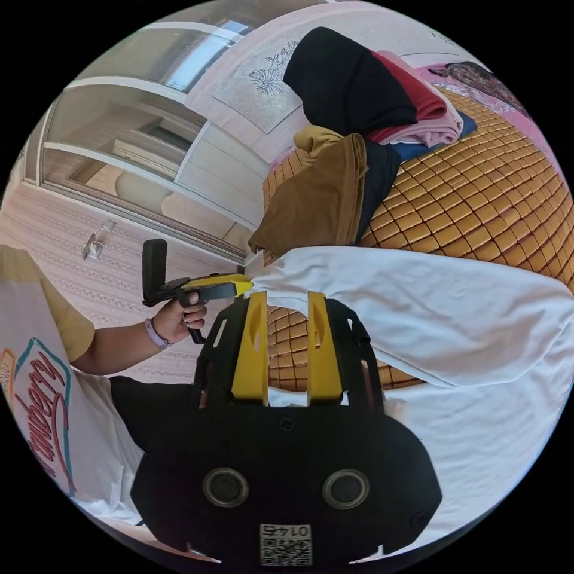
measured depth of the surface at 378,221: 21.1 centimeters
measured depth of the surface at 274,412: 4.7 centimeters
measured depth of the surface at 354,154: 15.8 centimeters
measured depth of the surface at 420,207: 16.7 centimeters
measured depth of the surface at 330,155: 18.2 centimeters
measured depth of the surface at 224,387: 5.8 centimeters
